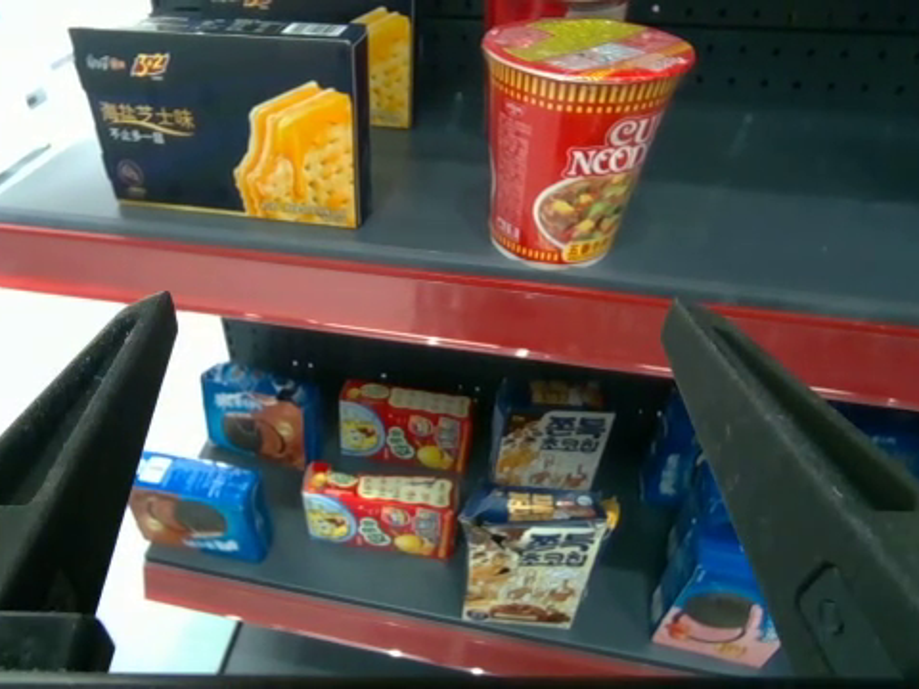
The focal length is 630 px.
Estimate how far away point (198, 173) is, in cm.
32.6
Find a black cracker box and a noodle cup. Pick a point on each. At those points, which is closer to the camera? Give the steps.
Black cracker box: pixel (226, 96), depth ≈ 30.3 cm
Noodle cup: pixel (584, 73), depth ≈ 24.4 cm
Comparison: 24.4 < 30.3
Closer: noodle cup
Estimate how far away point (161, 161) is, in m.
0.327
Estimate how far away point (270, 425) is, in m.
0.679
